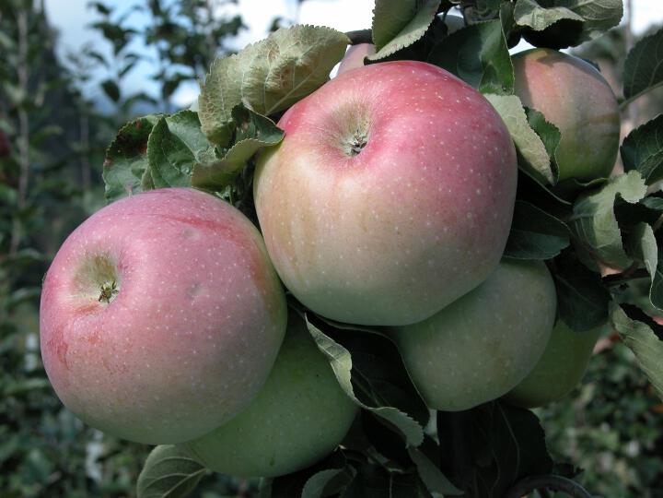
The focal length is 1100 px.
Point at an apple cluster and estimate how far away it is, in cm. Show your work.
Position in the image: (344, 254)
Opposite edges: (54, 388), (616, 144)
Span in pixels = √((616 − 54)² + (388 − 144)²) = 613 px
Physical span ≈ 19.1 cm
Depth = focal length × physical span ÷ span in pixels = 1100 × 19.1 ÷ 613 = 34.3 cm
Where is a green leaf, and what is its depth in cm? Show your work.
Position in the image: (268, 75)
Opposite edges: (200, 115), (343, 34)
Span in pixels = √((343 − 200)² + (115 − 34)²) = 164 px
Physical span ≈ 5.5 cm
Depth = focal length × physical span ÷ span in pixels = 1100 × 5.5 ÷ 164 = 36.9 cm
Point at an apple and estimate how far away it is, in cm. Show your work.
Position in the image: (387, 194)
Opposite edges: (298, 299), (475, 90)
Span in pixels = √((475 − 298)² + (299 − 90)²) = 274 px
Physical span ≈ 8.3 cm
Depth = focal length × physical span ÷ span in pixels = 1100 × 8.3 ÷ 274 = 33.3 cm
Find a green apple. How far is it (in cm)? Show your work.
Position in the image: (283, 416)
Opposite edges: (226, 473), (331, 368)
Span in pixels = √((331 − 226)² + (473 − 368)²) = 148 px
Physical span ≈ 5.1 cm
Depth = focal length × physical span ÷ span in pixels = 1100 × 5.1 ÷ 148 = 37.9 cm
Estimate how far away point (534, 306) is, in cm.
36.6
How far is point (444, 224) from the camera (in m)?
0.327
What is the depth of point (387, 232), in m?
0.325
